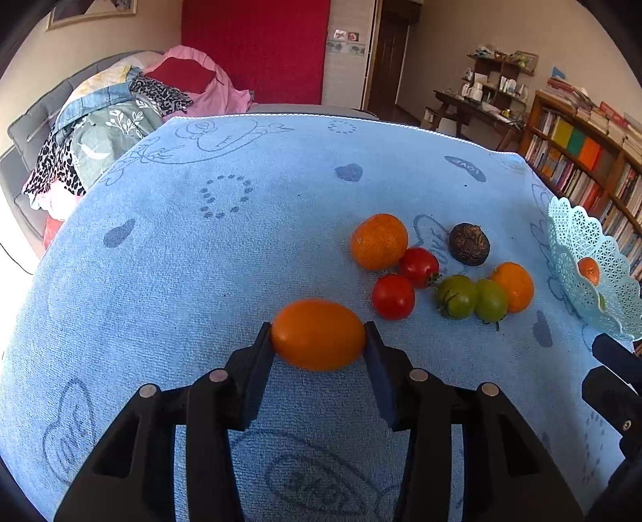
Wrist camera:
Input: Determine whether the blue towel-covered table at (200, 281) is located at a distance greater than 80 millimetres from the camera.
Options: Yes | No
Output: Yes
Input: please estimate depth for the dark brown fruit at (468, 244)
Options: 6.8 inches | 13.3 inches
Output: 6.8 inches
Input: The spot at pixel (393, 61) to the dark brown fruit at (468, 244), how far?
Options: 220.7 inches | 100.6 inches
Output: 220.7 inches
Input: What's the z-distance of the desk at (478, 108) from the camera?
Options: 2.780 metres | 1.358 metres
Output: 1.358 metres
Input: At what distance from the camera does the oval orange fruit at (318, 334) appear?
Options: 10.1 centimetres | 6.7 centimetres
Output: 10.1 centimetres
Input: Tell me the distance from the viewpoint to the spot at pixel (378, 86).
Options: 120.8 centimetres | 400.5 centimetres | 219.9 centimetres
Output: 400.5 centimetres
